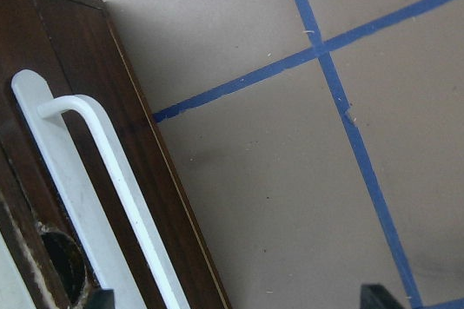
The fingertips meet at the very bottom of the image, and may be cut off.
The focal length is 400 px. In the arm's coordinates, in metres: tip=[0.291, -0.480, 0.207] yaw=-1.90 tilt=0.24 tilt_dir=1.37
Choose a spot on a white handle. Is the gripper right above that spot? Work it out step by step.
White handle: pixel (42, 109)
Where the gripper would land: (273, 185)
Gap right in the image ≈ -0.111 m
Gap up in the image ≈ 0.074 m
Image right, in the arm's axes = (cos(yaw), sin(yaw)) = (cos(-1.90), sin(-1.90)) = (-0.323, -0.946)
Image up, in the arm's axes = (-sin(yaw), cos(yaw)) = (0.946, -0.323)
Move = gap right × image right + gap up × image up = -0.111 × (-0.323, -0.946) + 0.074 × (0.946, -0.323) = (0.106, 0.081) m
Goal = tip + move = (0.291, -0.480) + (0.106, 0.081) = (0.397, -0.399) m
Distance to move = √(0.106² + 0.081²) = 0.133 m
Lined up (within 0.02 m)? 0.133 ≥ 0.02, so no
